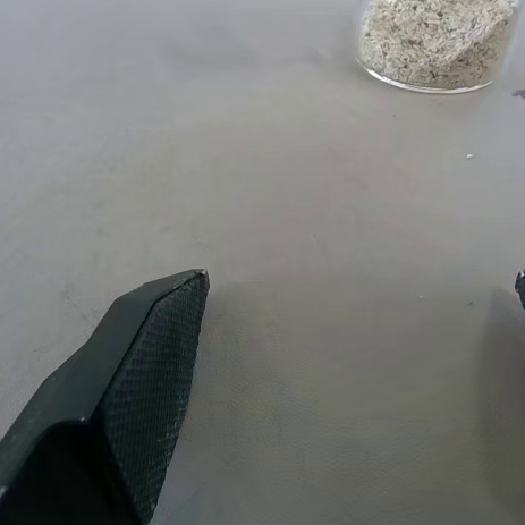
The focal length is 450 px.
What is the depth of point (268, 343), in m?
0.101
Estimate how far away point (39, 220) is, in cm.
12.3
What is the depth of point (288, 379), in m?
0.095
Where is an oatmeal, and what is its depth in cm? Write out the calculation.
Location: (439, 32)
Endpoints: (362, 35), (509, 35)
Apparent span = 509 − 362 = 147 px
Real span ≈ 5.9 cm
Distance = focal length × real span / apparent span = 450 × 5.9 / 147 = 18.1 cm
